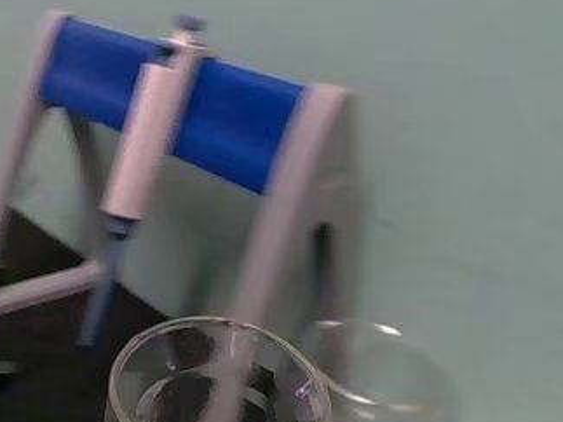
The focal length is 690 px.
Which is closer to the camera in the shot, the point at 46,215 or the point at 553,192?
the point at 553,192

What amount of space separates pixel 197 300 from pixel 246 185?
9.32 inches

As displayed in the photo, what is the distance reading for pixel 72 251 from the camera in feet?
2.44

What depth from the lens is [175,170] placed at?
24.37 inches

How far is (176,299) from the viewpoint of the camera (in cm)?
64.8

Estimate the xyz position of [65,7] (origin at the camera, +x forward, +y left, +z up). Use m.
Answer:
(0.690, 0.227, 0.214)

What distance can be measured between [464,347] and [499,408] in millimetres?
41

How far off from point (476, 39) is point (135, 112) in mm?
214

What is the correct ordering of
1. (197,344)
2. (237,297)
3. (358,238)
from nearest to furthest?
(197,344) < (237,297) < (358,238)

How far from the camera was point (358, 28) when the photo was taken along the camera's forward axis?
474 millimetres

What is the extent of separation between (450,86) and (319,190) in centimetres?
11.2

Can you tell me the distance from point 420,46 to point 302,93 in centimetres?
9.5

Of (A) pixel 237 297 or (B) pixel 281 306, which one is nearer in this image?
(A) pixel 237 297

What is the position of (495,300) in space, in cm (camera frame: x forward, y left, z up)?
(44.8, -12.9, -5.5)

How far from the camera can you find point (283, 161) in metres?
0.39

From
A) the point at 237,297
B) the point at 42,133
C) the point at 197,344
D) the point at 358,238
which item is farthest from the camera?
the point at 42,133

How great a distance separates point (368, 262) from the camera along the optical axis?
503mm

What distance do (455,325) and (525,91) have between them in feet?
0.51

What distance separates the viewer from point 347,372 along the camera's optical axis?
0.47 m

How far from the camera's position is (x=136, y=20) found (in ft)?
2.03

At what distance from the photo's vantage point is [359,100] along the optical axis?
48.4cm

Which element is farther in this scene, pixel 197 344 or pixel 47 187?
pixel 47 187

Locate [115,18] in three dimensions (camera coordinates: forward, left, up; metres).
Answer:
(0.640, 0.159, 0.186)
